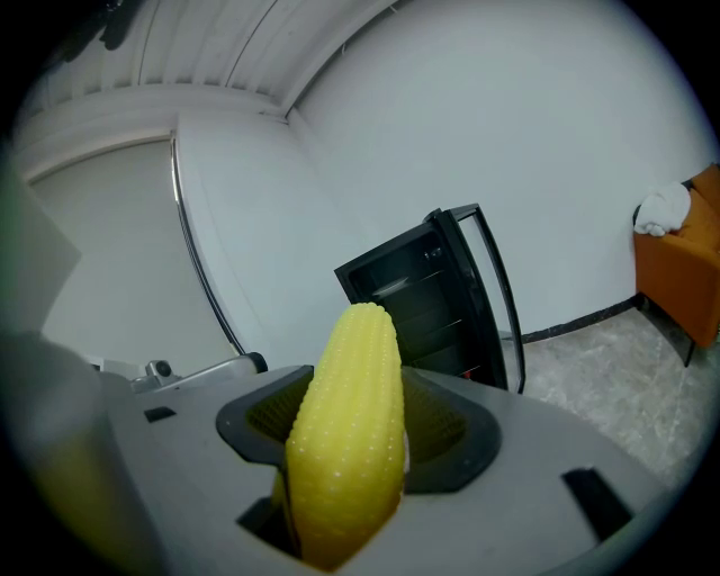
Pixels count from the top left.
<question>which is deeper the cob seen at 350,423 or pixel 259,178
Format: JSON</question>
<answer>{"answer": "pixel 259,178"}</answer>
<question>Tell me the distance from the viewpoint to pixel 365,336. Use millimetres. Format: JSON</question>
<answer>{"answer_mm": 122}</answer>
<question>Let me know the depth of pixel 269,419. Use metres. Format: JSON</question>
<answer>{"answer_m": 0.066}</answer>
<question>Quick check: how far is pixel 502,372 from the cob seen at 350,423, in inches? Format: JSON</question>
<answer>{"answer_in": 27.2}</answer>
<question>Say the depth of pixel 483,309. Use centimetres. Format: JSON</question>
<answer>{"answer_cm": 46.0}</answer>
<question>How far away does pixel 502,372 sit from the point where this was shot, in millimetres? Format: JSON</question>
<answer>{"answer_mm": 469}</answer>
